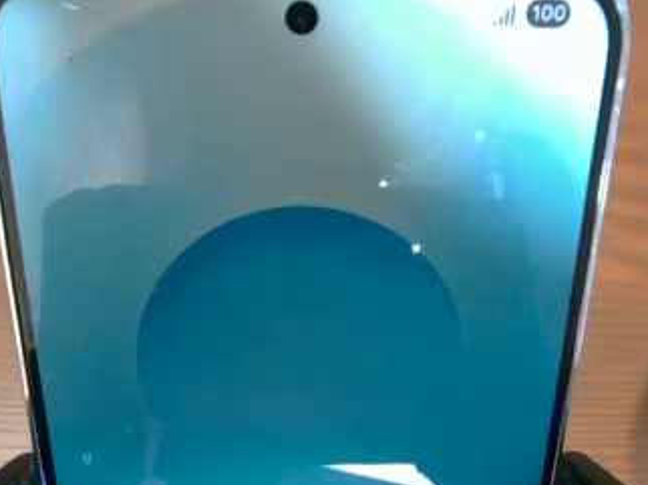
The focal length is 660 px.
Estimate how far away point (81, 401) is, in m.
0.085
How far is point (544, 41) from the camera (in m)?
0.073
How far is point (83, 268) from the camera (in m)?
0.080
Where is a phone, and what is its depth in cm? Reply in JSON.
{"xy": [302, 133], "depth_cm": 7.6}
